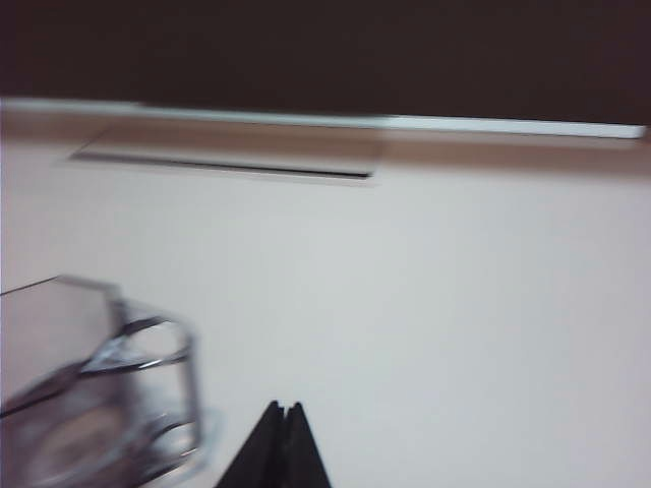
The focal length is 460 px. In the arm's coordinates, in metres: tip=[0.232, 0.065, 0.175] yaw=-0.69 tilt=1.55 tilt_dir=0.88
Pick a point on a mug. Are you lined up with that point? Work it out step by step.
Mug: at (97, 408)
Going straight down, the gripper lands: below the image
Offset right in the image: about -0.129 m
Offset up in the image: about 0.109 m
Image right, in the arm's axes = (cos(yaw), sin(yaw)) = (cos(-0.69), sin(-0.69)) = (0.771, -0.637)
Image up, in the arm's axes = (-sin(yaw), cos(yaw)) = (0.637, 0.771)
Move = offset right * image right + offset up * image up = -0.129 * (0.771, -0.637) + 0.109 * (0.637, 0.771) = (-0.030, 0.166) m
New position = tip + move = (0.232, 0.065) + (-0.030, 0.166) = (0.202, 0.231) m
Length of the move = sqrt((-0.030)^2 + 0.166^2) = 0.169 m
Lined up (within 0.02 m)? 0.169 >= 0.02, so no
